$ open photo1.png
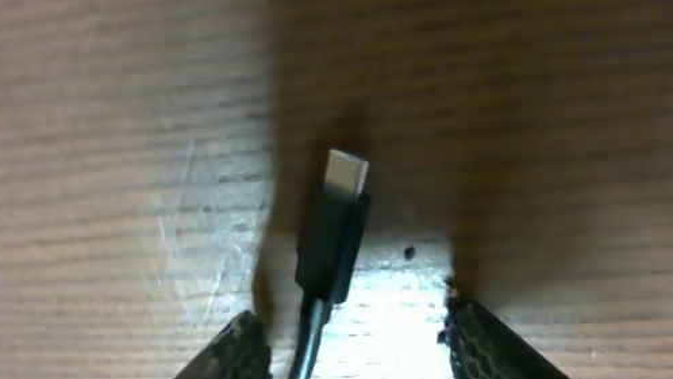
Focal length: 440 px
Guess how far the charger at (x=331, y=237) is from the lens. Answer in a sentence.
Seen from the camera, the charger at (x=331, y=237) lies at a depth of 8.4 centimeters.
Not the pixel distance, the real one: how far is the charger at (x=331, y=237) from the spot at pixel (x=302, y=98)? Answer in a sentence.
Between the charger at (x=331, y=237) and the spot at pixel (x=302, y=98), the distance is 2.7 centimeters.
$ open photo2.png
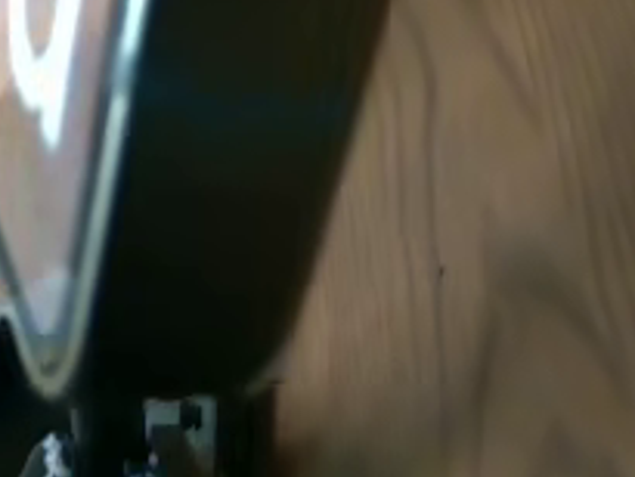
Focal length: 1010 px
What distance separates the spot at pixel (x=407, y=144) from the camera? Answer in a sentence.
The spot at pixel (x=407, y=144) is at a depth of 57.5 centimeters.
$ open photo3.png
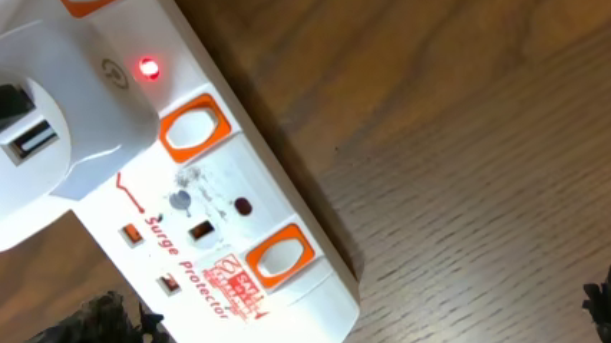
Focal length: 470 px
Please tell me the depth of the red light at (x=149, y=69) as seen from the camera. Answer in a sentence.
The z-distance from the camera to the red light at (x=149, y=69) is 14.9 centimeters.
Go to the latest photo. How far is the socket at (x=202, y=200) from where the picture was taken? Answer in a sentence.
The socket at (x=202, y=200) has a depth from the camera of 16.0 centimeters.
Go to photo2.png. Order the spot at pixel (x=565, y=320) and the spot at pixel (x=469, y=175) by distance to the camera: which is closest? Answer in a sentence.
Looking at the spot at pixel (x=565, y=320) and the spot at pixel (x=469, y=175), what sits nearer the lens is the spot at pixel (x=565, y=320).
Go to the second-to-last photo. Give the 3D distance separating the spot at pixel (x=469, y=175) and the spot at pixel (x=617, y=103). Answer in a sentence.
The real-world distance between the spot at pixel (x=469, y=175) and the spot at pixel (x=617, y=103) is approximately 8.2 centimeters.
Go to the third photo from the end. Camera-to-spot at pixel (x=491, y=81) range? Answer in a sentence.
The spot at pixel (x=491, y=81) has a depth from the camera of 7.3 centimeters.
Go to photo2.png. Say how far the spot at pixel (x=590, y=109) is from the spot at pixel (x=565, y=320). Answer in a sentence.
Between the spot at pixel (x=590, y=109) and the spot at pixel (x=565, y=320), the distance is 10.3 centimeters.
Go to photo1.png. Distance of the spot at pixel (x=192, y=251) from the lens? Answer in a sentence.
The estimated depth of the spot at pixel (x=192, y=251) from the camera is 9.4 centimeters.
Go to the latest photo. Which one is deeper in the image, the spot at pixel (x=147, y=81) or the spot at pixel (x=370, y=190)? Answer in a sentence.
Of the spot at pixel (x=370, y=190) and the spot at pixel (x=147, y=81), the one with the larger depth is the spot at pixel (x=370, y=190).
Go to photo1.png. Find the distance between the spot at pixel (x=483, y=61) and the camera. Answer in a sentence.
The photo places the spot at pixel (x=483, y=61) at a depth of 7.2 centimeters.
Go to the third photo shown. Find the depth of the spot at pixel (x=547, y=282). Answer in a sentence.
The depth of the spot at pixel (x=547, y=282) is 18.4 centimeters.
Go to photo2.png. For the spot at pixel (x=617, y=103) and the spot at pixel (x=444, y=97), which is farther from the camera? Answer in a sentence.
Out of the spot at pixel (x=617, y=103) and the spot at pixel (x=444, y=97), the one further from the camera is the spot at pixel (x=444, y=97).
